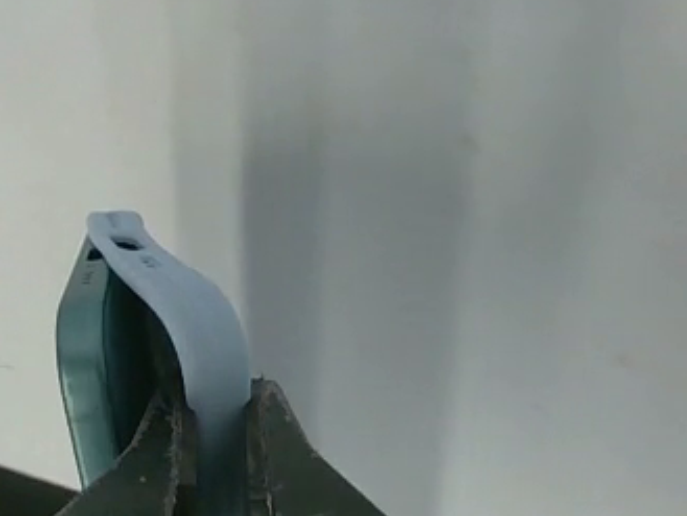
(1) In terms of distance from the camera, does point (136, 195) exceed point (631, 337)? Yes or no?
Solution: yes
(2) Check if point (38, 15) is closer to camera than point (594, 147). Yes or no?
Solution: no
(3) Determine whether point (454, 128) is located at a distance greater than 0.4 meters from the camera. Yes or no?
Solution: no
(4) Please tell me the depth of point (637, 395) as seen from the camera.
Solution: 0.208 meters
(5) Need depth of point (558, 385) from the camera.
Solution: 0.215 meters
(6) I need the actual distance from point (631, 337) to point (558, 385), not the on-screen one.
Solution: 0.022 meters
